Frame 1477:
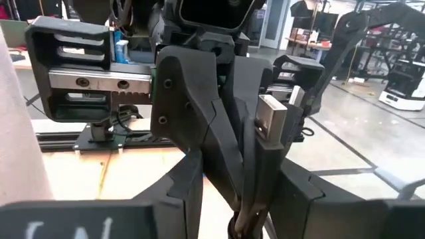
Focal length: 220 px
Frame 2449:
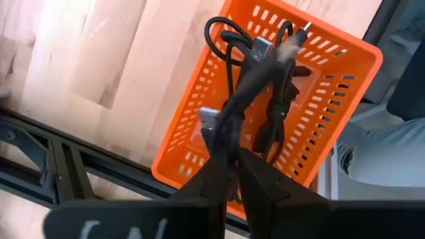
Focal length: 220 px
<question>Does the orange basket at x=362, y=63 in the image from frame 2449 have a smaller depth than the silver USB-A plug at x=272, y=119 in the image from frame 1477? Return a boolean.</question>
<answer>false</answer>
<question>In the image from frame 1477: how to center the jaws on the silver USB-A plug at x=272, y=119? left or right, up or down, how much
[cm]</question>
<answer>right: 1.2 cm, up: 2.8 cm</answer>
